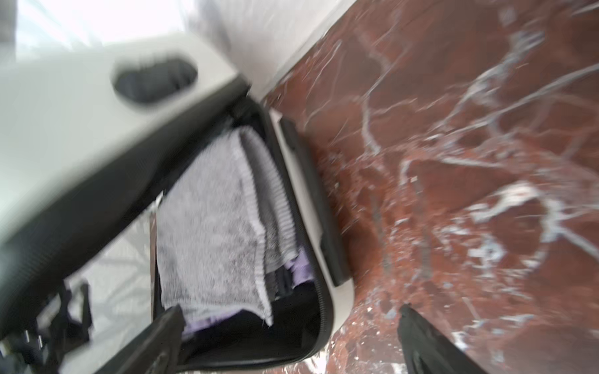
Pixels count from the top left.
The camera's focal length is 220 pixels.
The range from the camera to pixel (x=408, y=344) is 9 centimeters.
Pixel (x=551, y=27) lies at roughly 22 centimeters from the camera.
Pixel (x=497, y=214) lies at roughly 23 centimeters from the camera.
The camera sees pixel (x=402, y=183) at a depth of 28 centimeters.
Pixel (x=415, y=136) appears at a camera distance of 28 centimeters.
